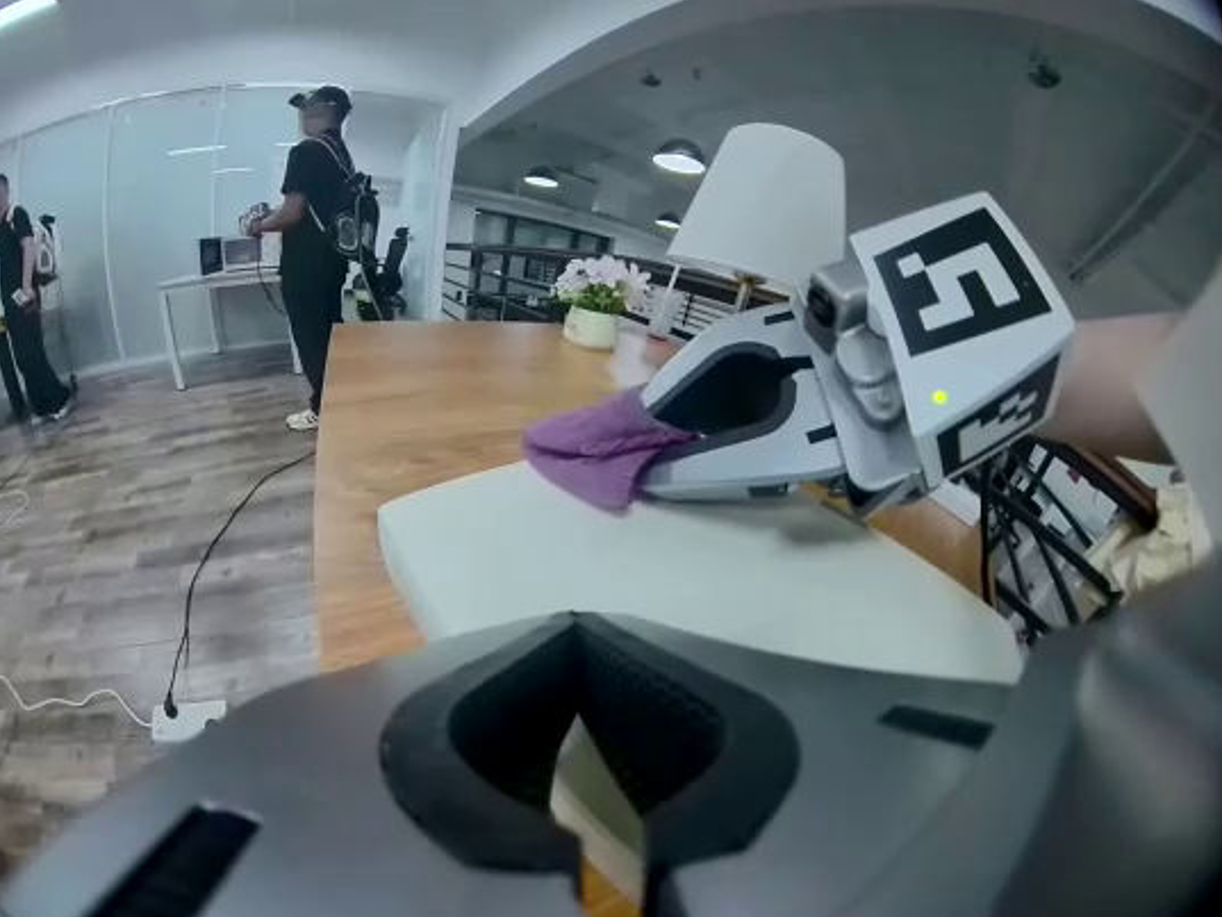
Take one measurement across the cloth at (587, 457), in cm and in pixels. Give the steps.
Real span ~ 5.7 cm
Edge pixels: (559, 486), (641, 404)
Span in pixels = sqrt((641 - 559)**2 + (486 - 404)**2) = 116 px
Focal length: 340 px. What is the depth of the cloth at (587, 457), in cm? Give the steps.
Distance from the camera = focal length * real span / span in pixels = 340 * 5.7 / 116 = 16.7 cm
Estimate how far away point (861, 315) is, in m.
0.112
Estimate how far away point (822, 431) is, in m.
0.126
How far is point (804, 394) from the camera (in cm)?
13.4
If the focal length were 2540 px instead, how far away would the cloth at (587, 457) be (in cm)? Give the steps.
Distance from the camera = focal length * real span / span in pixels = 2540 * 5.7 / 116 = 124.8 cm
